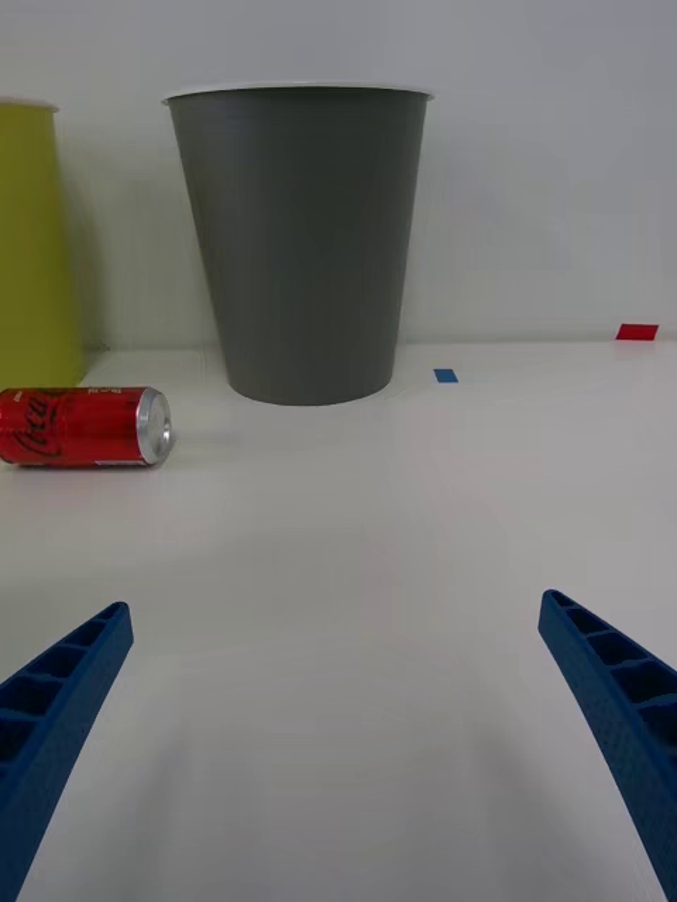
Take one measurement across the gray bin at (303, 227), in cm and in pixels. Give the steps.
Actual span ~ 22.6 cm
Edges: (299, 86), (299, 403)
Apparent span = 403 - 86 = 317 px
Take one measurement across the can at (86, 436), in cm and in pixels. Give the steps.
Actual span ~ 5.1 cm
Edges: (85, 388), (87, 465)
Apparent span = sqrt((87 - 85)**2 + (465 - 388)**2) = 77 px
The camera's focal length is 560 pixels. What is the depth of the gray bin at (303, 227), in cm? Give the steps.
Depth = focal length * actual span / apparent span = 560 * 22.6 / 317 = 39.9 cm
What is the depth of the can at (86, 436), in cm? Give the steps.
Depth = focal length * actual span / apparent span = 560 * 5.1 / 77 = 37.1 cm
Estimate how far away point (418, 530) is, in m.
0.313
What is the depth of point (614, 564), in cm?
28.5
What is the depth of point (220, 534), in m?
0.311
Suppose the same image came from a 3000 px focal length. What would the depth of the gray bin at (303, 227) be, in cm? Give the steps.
Depth = focal length * actual span / apparent span = 3000 * 22.6 / 317 = 213.9 cm
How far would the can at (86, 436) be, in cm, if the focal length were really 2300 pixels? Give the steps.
Depth = focal length * actual span / apparent span = 2300 * 5.1 / 77 = 152.3 cm
